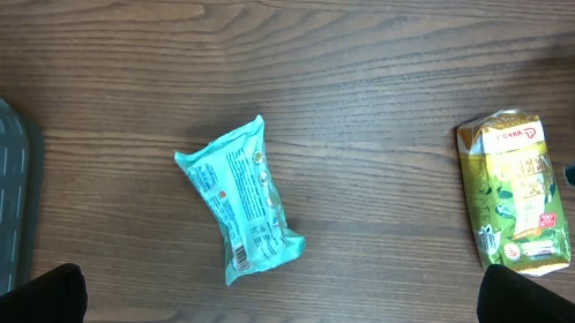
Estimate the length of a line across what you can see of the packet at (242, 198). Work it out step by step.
True size: about 11.9 cm
Endpoints: (218, 138), (272, 268)
Size in the image = sqrt((272 - 218)^2 + (268 - 138)^2) = 141 px
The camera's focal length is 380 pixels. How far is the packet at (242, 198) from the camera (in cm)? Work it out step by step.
Distance from the camera = focal length * true size / size in the image = 380 * 11.9 / 141 = 32.1 cm
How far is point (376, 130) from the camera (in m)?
0.343
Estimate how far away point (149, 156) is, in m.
0.346
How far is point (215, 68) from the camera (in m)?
0.345
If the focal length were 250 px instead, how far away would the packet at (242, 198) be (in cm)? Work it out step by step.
Distance from the camera = focal length * true size / size in the image = 250 * 11.9 / 141 = 21.1 cm
